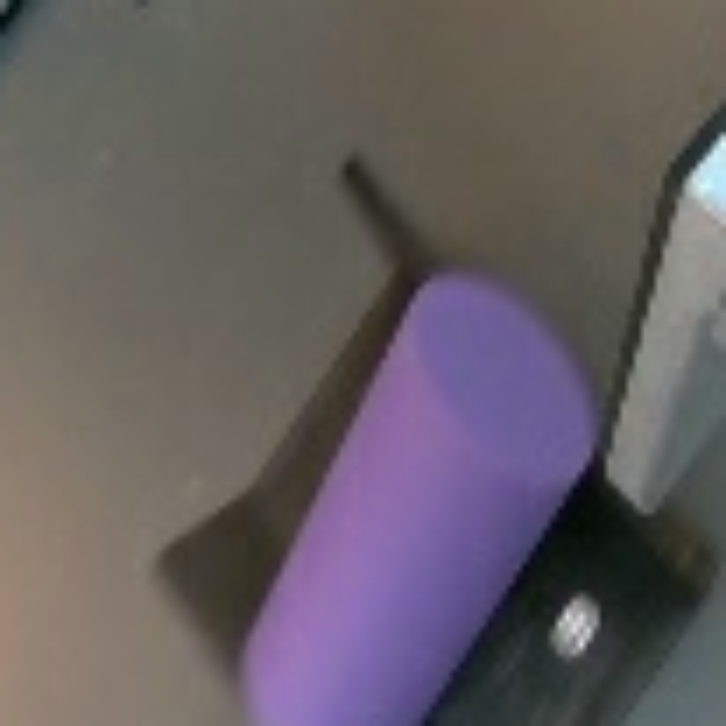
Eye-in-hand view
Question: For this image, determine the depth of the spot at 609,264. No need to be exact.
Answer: 34 centimeters.

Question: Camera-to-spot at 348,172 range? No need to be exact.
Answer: 29 centimeters.

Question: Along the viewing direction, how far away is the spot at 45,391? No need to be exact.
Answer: 38 centimeters.

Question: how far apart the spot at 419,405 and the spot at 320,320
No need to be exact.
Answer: 12 centimeters.

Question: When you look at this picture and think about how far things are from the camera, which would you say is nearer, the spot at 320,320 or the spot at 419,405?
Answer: The spot at 419,405.

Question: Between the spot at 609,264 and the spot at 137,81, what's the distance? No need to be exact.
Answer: 18 centimeters.

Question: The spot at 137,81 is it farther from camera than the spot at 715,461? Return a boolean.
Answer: True

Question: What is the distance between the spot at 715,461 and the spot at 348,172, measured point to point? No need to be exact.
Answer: 13 centimeters.

